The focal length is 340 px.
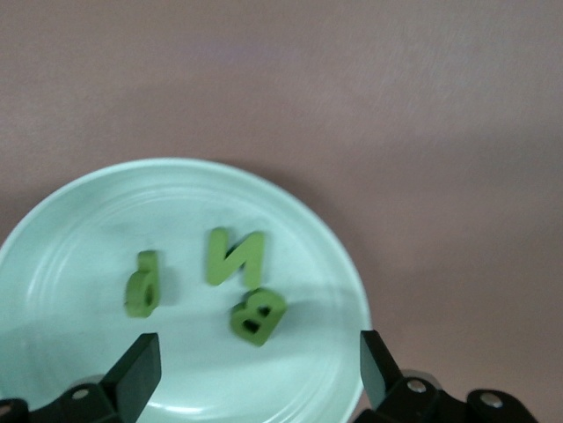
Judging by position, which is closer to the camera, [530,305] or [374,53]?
[374,53]

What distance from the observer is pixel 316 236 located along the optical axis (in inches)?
7.00

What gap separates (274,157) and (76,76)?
0.362 feet

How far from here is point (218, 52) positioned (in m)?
0.174

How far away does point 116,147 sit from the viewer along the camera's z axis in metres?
0.182

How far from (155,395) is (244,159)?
15.3cm

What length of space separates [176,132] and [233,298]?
9.7cm

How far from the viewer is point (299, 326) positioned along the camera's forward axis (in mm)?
200

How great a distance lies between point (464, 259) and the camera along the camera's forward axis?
20.1 cm

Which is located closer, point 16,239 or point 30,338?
point 16,239

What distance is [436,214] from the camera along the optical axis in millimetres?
195

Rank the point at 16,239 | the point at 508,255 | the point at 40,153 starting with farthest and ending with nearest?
the point at 508,255 > the point at 40,153 > the point at 16,239

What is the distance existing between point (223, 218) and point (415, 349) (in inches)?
5.66

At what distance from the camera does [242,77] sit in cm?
17.7

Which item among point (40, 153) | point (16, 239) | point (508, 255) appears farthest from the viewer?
point (508, 255)

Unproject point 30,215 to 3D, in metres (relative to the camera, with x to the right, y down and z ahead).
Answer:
(-0.118, 0.001, 0.158)

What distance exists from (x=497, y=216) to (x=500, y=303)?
56 mm

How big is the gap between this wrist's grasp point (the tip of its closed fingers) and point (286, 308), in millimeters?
34

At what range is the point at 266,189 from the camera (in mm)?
165

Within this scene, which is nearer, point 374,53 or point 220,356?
point 374,53

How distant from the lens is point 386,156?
188 mm

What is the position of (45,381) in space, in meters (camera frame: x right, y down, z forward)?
(-0.134, 0.095, 0.190)

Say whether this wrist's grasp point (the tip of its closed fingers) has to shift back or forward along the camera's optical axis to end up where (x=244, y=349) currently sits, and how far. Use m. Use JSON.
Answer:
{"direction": "forward", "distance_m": 0.038}

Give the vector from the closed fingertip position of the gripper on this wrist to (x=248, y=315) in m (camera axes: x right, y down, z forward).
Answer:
(-0.009, -0.002, 0.026)

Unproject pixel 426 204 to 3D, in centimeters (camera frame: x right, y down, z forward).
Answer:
(8.2, -0.5, 19.4)

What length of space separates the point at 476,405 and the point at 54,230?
19.2 centimetres

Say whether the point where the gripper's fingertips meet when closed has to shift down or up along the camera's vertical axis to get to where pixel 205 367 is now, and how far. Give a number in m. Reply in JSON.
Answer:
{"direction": "down", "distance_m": 0.033}
